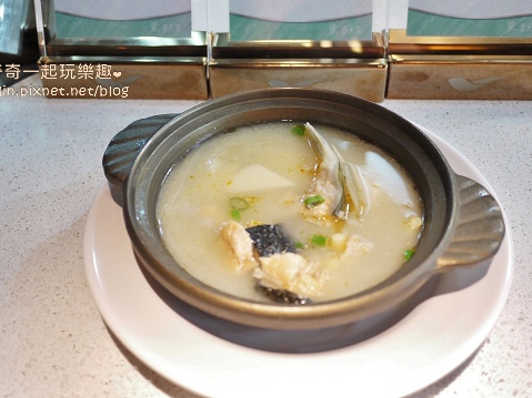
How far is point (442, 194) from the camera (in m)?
0.268
